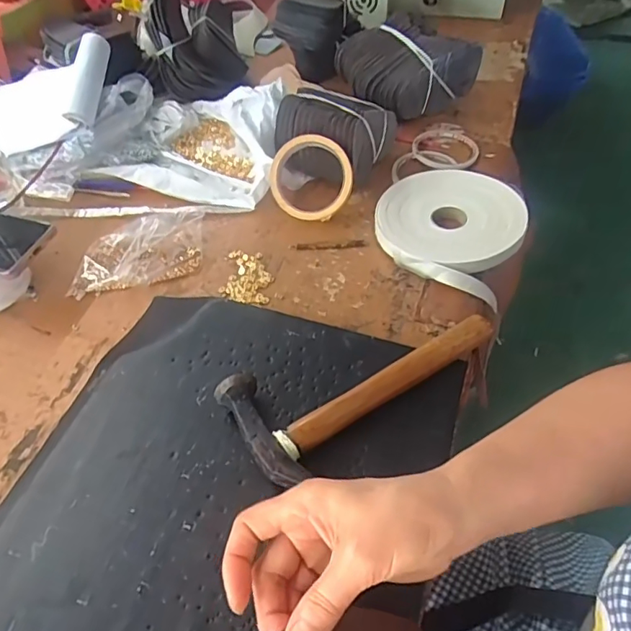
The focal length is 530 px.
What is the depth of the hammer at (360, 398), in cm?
45.2
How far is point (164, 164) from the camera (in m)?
0.640
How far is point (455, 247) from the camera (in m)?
0.575
